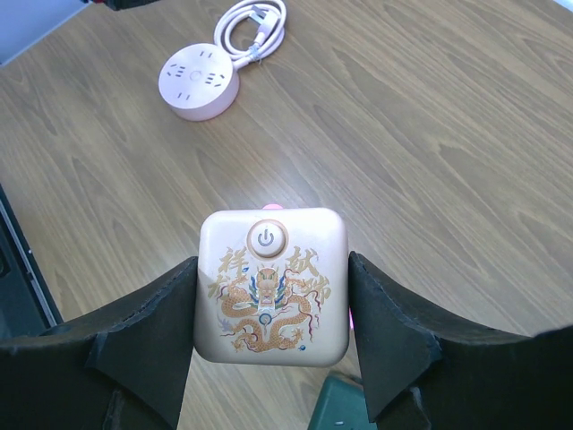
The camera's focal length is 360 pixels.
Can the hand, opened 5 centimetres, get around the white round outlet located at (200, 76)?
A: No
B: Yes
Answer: A
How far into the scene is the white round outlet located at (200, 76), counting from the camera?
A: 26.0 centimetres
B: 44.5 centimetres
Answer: B
